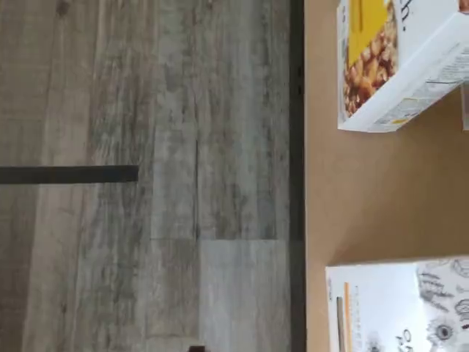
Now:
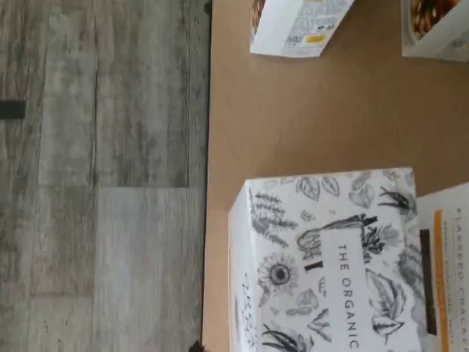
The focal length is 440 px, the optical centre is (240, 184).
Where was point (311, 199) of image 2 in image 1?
[461, 276]
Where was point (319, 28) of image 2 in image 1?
[405, 115]
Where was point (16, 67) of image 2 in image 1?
[130, 137]
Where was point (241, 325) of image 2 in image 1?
out of view
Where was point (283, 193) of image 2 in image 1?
[442, 272]
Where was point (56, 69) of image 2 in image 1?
[163, 138]
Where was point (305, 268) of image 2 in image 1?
[463, 327]
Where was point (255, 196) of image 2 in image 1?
[421, 274]
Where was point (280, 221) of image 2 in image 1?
[441, 293]
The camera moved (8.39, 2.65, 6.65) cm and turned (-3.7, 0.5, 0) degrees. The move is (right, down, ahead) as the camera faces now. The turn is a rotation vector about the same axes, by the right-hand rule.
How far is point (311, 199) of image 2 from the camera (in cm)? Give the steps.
In image 1: (461, 276)
Lens distortion: small
Without the rotation = (461, 276) rotated by (3.7, -0.5, 0) degrees = (454, 246)
Disparity in x = 454 - 311 = 143 px
Pixels from centre = 454 - 240 = 214 px
Depth = (focal length * move right - pixels from centre * move ahead) / disparity = (440 * 8.39 - 214 * 6.65) / 143 = (3691.6 - 1423.1) / 143 = 2268.5 / 143 = 15.9 cm
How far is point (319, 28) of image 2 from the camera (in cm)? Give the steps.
In image 1: (405, 115)
Lens distortion: small
Without the rotation = (405, 115) rotated by (3.7, -0.5, 0) degrees = (403, 86)
Disparity in x = 403 - 319 = 84 px
Pixels from centre = 403 - 240 = 163 px
Depth = (focal length * move right - pixels from centre * move ahead) / disparity = (440 * 8.39 - 163 * 6.65) / 84 = (3691.6 - 1083.95) / 84 = 2607.65 / 84 = 31.0 cm
